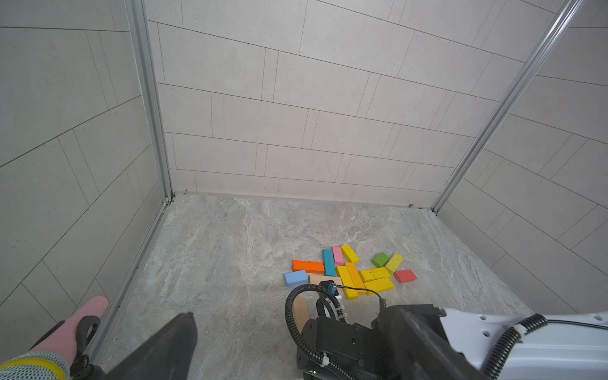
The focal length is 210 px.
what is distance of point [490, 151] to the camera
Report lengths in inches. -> 32.4 in.
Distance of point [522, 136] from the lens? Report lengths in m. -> Roughly 0.738 m.
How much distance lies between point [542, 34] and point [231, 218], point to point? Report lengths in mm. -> It comes to 1134 mm.
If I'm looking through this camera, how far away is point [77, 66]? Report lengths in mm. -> Close to 350 mm.
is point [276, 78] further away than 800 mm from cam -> no
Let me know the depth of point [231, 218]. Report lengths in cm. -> Point [231, 218] sits about 66.7 cm away.
